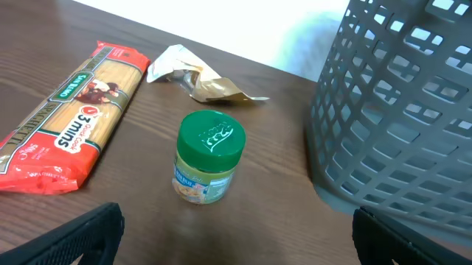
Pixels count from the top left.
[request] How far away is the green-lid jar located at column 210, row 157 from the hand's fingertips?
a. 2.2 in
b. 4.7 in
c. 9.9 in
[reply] b
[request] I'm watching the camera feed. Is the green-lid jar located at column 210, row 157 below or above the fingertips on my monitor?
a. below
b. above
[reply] b
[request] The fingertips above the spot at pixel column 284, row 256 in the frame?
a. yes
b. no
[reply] a
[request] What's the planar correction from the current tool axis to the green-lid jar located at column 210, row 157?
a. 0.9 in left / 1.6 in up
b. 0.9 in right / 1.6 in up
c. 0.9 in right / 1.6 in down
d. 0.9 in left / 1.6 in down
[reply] d
